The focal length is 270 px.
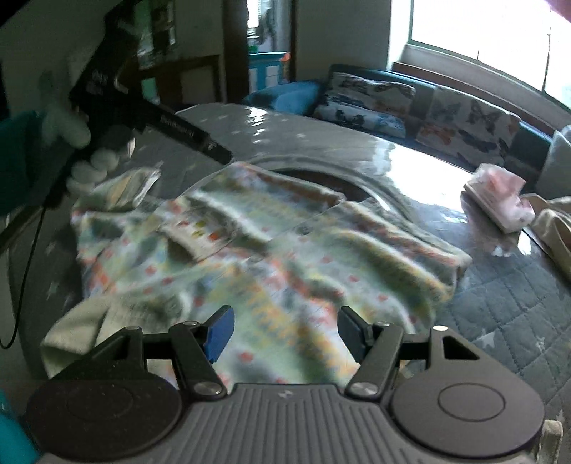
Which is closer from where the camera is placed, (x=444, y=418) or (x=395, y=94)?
(x=444, y=418)

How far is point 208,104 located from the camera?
72.9 centimetres

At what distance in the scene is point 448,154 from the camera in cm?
133.8

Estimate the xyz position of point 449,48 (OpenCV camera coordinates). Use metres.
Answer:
(1.512, -1.830, 1.564)

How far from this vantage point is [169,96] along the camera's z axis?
2668 millimetres

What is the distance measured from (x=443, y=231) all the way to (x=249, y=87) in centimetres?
292.2

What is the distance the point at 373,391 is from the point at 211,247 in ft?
0.798

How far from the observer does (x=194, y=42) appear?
85.23 inches

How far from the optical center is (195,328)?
0.095m

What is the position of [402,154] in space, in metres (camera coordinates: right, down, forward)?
(0.228, -0.180, 0.464)

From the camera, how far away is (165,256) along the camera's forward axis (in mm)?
253

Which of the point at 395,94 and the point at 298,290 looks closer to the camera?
the point at 298,290

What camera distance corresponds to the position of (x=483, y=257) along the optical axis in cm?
26.6

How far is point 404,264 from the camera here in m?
0.250

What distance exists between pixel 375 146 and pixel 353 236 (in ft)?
0.943

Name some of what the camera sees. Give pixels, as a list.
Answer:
- dangling cable (25, 274)

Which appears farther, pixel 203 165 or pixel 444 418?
pixel 203 165

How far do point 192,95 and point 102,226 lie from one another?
10.222ft
